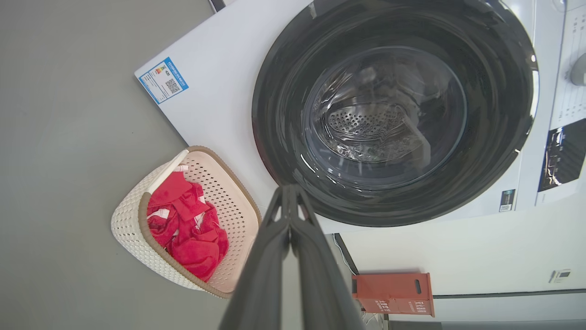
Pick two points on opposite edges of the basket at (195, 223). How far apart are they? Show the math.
Physical size ≈ 26.2 cm
Edge pixels: (156, 272), (235, 176)
Apparent size = sqrt((235 - 156)^2 + (272 - 176)^2) = 124 px
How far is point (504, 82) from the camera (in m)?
0.346
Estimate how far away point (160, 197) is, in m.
0.488
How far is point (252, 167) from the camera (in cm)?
60.6
